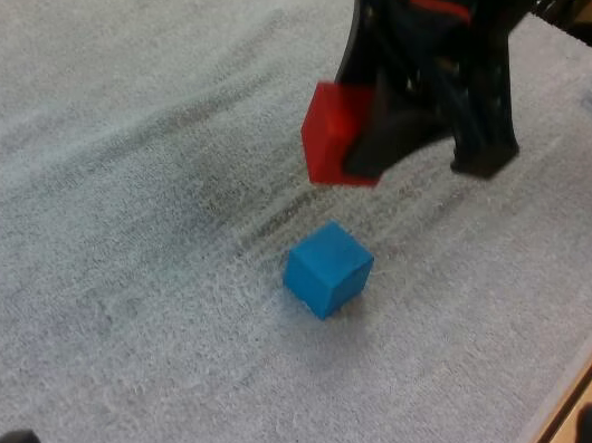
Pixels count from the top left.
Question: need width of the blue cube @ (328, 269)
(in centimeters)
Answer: ~5.8 cm.

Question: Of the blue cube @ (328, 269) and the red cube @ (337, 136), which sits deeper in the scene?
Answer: The blue cube.

